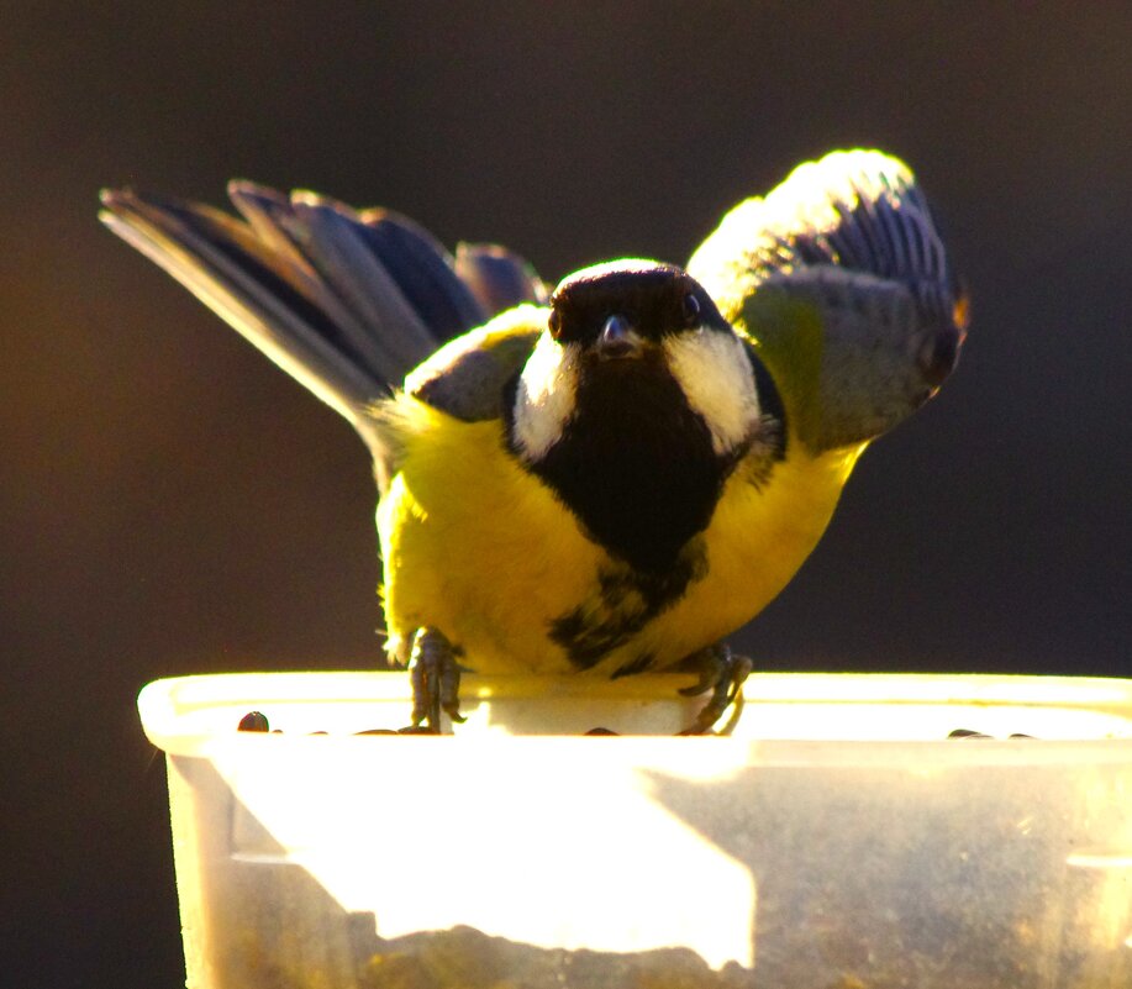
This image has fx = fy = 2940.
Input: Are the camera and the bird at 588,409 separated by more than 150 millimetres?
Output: Yes.
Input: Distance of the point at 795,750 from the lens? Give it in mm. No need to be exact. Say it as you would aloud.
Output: Two hundred thirty-one millimetres.
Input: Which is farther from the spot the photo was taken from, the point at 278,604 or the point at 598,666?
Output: The point at 278,604.
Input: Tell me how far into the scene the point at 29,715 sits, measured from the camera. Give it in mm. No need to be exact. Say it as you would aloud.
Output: Four hundred sixty-nine millimetres.
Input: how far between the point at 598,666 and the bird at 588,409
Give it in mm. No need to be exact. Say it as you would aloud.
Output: Thirty-one millimetres.
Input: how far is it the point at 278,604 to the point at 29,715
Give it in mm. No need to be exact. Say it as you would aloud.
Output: Forty-four millimetres.
